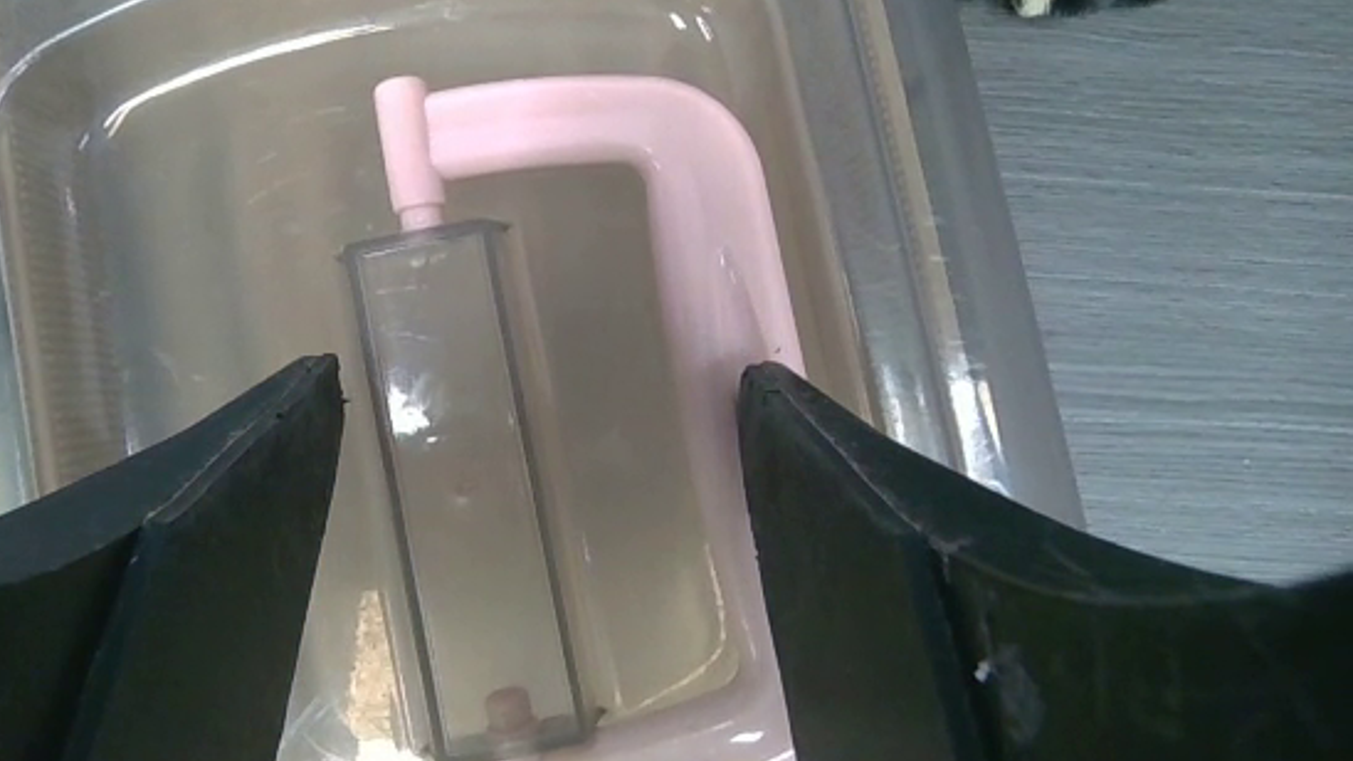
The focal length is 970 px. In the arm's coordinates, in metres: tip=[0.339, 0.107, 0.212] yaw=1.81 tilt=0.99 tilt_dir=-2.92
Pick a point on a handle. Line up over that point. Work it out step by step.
Handle: pixel (625, 134)
Going straight down, the gripper lands at: (535, 381)
Gap right in the image ≈ 0.013 m
Gap up in the image ≈ 0.037 m
Image right, in the arm's axes = (cos(yaw), sin(yaw)) = (cos(1.81), sin(1.81)) = (-0.237, 0.972)
Image up, in the arm's axes = (-sin(yaw), cos(yaw)) = (-0.972, -0.237)
Move = gap right · image right + gap up · image up = 0.013 · (-0.237, 0.972) + 0.037 · (-0.972, -0.237) = (-0.039, 0.004) m
Goal = tip + move = (0.339, 0.107) + (-0.039, 0.004) = (0.300, 0.111) m
Length of the move = √((-0.039)² + 0.004²) = 0.039 m
Lined up to begin with (within 0.02 m)? 0.039 ≥ 0.02, so no
